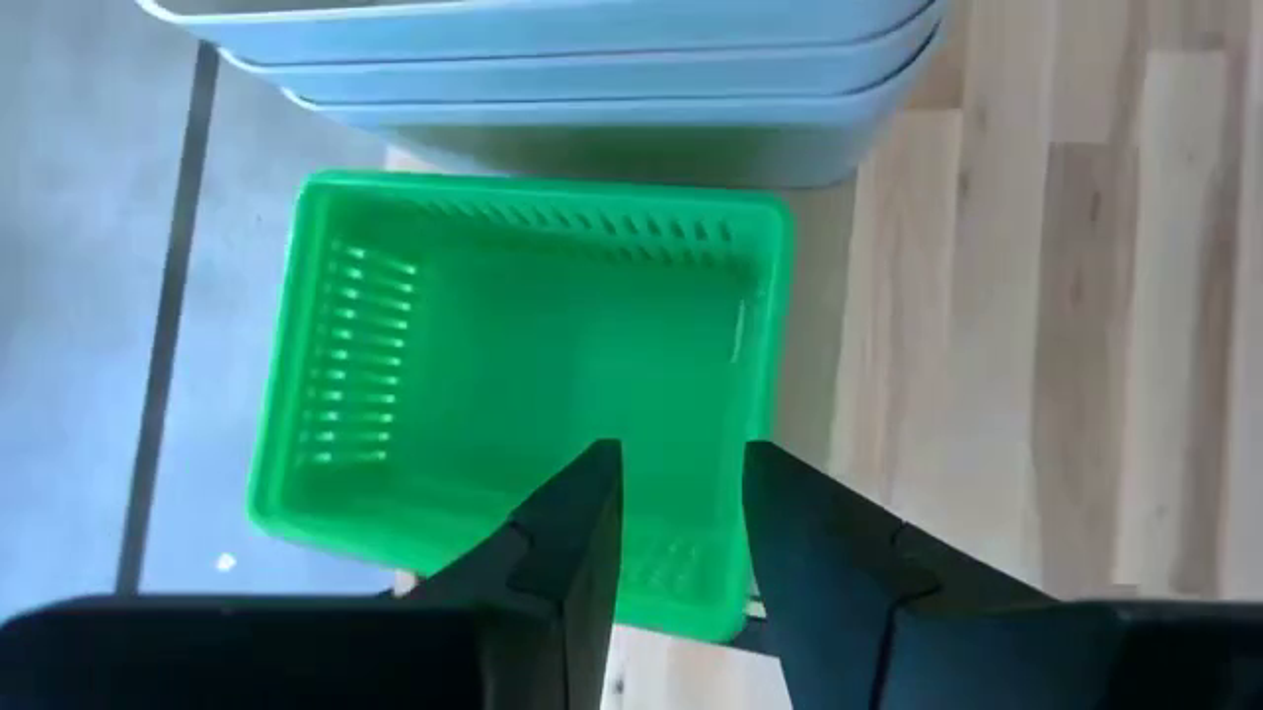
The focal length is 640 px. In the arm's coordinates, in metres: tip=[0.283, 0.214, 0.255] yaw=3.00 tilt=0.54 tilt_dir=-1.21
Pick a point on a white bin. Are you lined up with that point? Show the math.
White bin: at (273, 30)
Where the gripper would land: (787, 445)
Gap right in the picture: about -0.095 m
Gap up in the picture: about 0.098 m
Picture right, in the arm's axes = (cos(yaw), sin(yaw)) = (cos(3.00), sin(3.00)) = (-0.990, 0.141)
Picture up, in the arm's axes = (-sin(yaw), cos(yaw)) = (-0.141, -0.990)
Move = gap right * picture right + gap up * picture up = -0.095 * (-0.990, 0.141) + 0.098 * (-0.141, -0.990) = (0.080, -0.110) m
Goal = tip + move = (0.283, 0.214) + (0.080, -0.110) = (0.363, 0.104) m
Length of the move = sqrt(0.080^2 + (-0.110)^2) = 0.136 m
Lined up (within 0.02 m)? 0.136 >= 0.02, so no
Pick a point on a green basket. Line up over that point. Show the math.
Green basket: at (527, 316)
Where the gripper would land: (787, 445)
Gap right in the picture: about -0.087 m
Gap up in the picture: about 0.052 m
Picture right, in the arm's axes = (cos(yaw), sin(yaw)) = (cos(3.00), sin(3.00)) = (-0.990, 0.141)
Picture up, in the arm's axes = (-sin(yaw), cos(yaw)) = (-0.141, -0.990)
Move = gap right * picture right + gap up * picture up = -0.087 * (-0.990, 0.141) + 0.052 * (-0.141, -0.990) = (0.079, -0.064) m
Goal = tip + move = (0.283, 0.214) + (0.079, -0.064) = (0.362, 0.150) m
Length of the move = sqrt(0.079^2 + (-0.064)^2) = 0.102 m
Lined up to begin with (within 0.02 m)? 0.102 >= 0.02, so no
